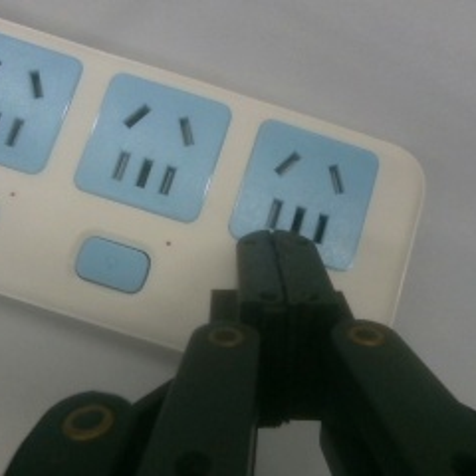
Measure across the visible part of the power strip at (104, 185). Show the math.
Physical size ≈ 6.8 cm
Opposite edges: (65, 312), (142, 66)
Apparent size = √((142 − 65)² + (312 − 66)²) = 258 px
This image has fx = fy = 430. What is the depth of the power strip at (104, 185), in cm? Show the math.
Distance from the camera = focal length × physical size ÷ apparent size = 430 × 6.8 ÷ 258 = 11.3 cm
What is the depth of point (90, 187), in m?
0.111
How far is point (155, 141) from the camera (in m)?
0.114
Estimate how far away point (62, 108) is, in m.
0.114
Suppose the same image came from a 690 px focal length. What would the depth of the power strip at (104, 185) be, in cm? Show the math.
Distance from the camera = focal length × physical size ÷ apparent size = 690 × 6.8 ÷ 258 = 18.2 cm
